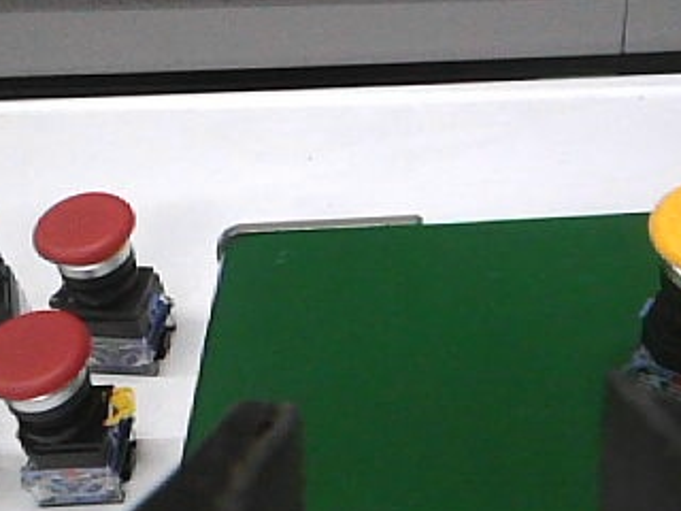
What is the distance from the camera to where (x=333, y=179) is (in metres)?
0.53

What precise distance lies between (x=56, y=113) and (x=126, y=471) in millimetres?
259

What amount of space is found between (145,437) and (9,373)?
0.271 ft

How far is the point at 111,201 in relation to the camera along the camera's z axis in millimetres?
424

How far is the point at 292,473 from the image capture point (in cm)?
11.3

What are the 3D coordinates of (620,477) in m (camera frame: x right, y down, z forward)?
(0.031, 0.025, 0.116)

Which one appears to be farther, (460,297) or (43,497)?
(43,497)

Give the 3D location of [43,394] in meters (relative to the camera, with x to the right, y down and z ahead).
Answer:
(-0.098, 0.046, 0.363)

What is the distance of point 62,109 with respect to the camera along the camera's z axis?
602 mm

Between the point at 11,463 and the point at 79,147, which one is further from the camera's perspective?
the point at 79,147

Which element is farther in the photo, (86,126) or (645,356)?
(86,126)

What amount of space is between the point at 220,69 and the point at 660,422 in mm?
520

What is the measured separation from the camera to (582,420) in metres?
0.33

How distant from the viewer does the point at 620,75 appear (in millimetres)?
582

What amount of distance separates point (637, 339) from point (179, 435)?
19.0cm

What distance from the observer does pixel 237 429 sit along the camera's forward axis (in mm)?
108

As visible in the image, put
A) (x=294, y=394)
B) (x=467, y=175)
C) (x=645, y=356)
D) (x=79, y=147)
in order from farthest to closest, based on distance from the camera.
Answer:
(x=79, y=147) → (x=467, y=175) → (x=294, y=394) → (x=645, y=356)

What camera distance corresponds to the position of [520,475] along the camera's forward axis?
0.32 metres

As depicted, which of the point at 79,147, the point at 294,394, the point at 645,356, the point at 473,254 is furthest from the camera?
the point at 79,147

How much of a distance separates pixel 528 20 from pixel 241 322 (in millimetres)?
271

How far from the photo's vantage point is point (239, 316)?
38.0cm

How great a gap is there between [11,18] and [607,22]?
323 mm

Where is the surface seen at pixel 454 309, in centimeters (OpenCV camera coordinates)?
(4.1, 1.9, 37.0)
